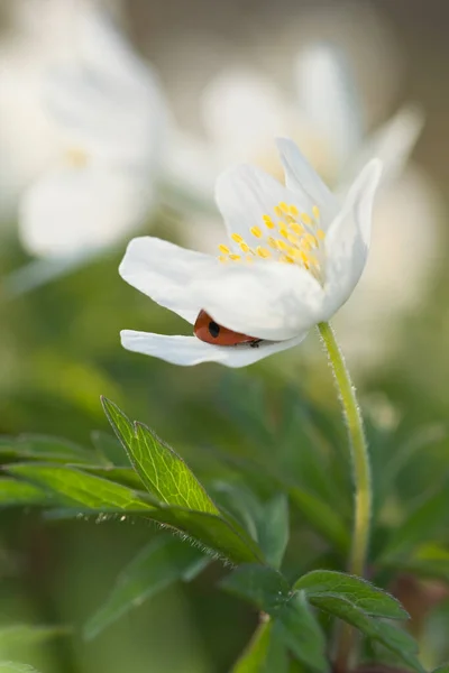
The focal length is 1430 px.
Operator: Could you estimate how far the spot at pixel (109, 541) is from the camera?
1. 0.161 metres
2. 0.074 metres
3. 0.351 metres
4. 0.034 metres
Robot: 1
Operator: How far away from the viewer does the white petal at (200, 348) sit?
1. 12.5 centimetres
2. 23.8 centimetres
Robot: 1
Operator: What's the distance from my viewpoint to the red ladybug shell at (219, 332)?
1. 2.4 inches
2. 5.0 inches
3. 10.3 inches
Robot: 2
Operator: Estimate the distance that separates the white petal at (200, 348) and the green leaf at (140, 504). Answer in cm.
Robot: 1.6 centimetres
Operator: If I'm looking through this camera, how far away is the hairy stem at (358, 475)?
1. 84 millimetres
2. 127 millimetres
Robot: 2
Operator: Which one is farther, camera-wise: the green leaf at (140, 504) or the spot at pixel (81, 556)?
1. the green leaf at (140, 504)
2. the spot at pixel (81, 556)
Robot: 2
